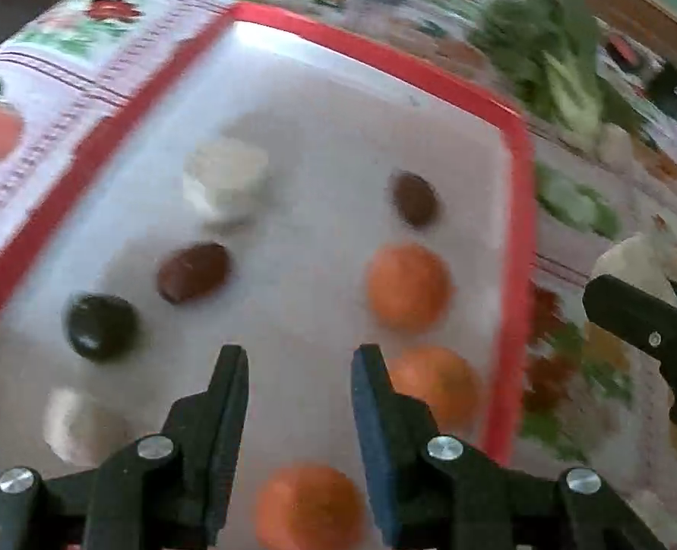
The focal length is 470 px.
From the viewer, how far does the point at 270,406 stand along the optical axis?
0.170 meters

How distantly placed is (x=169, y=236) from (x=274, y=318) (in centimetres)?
5.8

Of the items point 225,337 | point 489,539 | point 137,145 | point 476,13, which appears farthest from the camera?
point 476,13

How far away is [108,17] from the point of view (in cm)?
25.1

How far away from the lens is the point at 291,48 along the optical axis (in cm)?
27.0

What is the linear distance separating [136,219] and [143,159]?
0.036 meters

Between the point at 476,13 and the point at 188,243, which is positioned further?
the point at 476,13

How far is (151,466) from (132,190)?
16.0 cm

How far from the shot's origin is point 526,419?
0.197 metres

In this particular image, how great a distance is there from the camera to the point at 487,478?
0.071 metres

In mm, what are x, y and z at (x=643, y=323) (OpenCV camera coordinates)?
(103, 18, 132)

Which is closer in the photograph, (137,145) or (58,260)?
(58,260)

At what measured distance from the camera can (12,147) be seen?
18.7 centimetres

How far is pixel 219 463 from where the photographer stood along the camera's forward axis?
0.250 ft

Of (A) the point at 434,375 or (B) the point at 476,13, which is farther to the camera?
(B) the point at 476,13

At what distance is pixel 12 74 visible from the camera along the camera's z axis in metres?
0.205

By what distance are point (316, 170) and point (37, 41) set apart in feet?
0.659

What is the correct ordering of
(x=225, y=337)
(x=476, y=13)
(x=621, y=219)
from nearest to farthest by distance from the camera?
1. (x=225, y=337)
2. (x=621, y=219)
3. (x=476, y=13)

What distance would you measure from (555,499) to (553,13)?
41.4 cm

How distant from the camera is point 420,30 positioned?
343mm

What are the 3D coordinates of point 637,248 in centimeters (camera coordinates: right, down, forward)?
(11.3, -0.8, 15.1)

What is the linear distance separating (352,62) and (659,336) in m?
0.231

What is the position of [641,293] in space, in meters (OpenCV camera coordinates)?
(0.108, 0.009, 0.141)
